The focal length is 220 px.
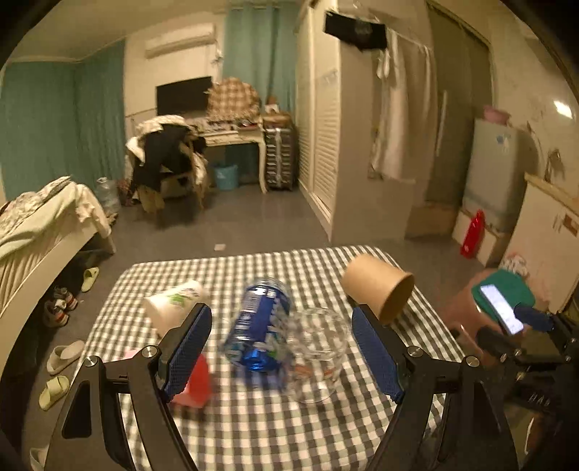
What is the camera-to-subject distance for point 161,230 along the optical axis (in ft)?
5.648

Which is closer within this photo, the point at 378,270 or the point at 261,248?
the point at 378,270

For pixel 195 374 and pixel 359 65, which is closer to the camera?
pixel 195 374

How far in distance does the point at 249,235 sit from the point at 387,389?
159.9 cm

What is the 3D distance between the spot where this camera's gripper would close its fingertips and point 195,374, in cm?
14.2

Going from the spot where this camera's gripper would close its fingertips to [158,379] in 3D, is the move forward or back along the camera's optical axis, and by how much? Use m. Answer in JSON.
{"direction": "back", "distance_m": 0.070}

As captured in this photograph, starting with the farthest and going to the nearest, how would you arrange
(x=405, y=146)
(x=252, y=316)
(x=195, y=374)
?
1. (x=405, y=146)
2. (x=252, y=316)
3. (x=195, y=374)

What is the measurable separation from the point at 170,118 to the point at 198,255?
44.72 inches

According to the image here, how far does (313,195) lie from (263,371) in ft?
6.255

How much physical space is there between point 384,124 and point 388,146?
0.457 feet

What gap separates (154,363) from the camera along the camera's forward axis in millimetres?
65

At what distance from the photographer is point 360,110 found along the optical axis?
1036 millimetres

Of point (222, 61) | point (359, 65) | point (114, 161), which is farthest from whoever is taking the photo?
point (114, 161)

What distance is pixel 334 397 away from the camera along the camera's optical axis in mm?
208

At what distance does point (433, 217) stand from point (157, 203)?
2412mm

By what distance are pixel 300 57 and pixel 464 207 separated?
222.1 centimetres

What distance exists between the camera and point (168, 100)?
6.663 ft

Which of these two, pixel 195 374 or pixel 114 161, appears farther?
pixel 114 161

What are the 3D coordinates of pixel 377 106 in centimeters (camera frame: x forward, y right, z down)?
(102.6, 56.2, -82.5)

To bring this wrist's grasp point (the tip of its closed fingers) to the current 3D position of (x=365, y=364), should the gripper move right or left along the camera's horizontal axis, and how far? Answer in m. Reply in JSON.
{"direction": "right", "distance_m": 0.108}

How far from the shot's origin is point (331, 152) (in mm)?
1413

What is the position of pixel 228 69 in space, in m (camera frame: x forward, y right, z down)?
(1.980, -0.630, -2.131)

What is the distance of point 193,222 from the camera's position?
1.838 meters

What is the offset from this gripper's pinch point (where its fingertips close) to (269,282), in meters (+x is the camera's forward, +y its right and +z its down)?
(0.156, -0.015, 0.010)

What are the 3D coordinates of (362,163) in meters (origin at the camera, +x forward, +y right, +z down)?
(1.209, 0.487, -0.507)

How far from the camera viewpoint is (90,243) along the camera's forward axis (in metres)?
1.291

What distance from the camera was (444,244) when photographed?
59.45 inches
